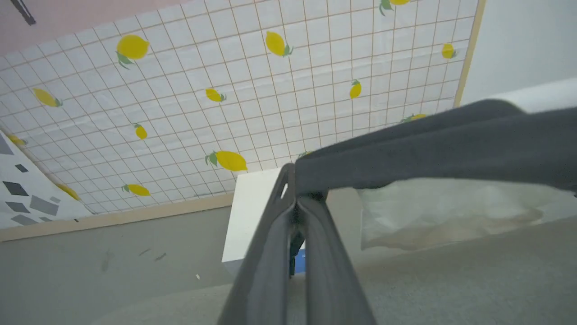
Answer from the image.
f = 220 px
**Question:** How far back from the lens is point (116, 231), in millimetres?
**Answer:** 811 millimetres.

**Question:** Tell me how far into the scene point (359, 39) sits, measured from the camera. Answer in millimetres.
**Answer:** 506 millimetres.

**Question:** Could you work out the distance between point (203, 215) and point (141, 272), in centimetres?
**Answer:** 25 centimetres.

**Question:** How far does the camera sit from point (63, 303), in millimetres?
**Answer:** 624 millimetres.

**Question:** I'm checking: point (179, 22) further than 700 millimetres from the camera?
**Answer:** No.

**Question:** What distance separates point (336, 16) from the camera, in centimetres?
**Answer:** 48 centimetres.

